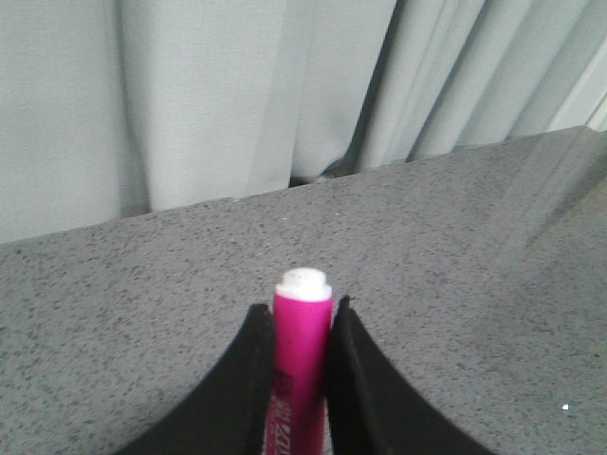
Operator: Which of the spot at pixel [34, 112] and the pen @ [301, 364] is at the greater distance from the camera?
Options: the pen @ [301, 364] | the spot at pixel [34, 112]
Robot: the spot at pixel [34, 112]
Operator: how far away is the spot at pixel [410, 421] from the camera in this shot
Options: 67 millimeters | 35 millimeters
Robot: 67 millimeters
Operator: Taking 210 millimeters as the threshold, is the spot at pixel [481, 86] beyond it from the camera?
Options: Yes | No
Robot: Yes
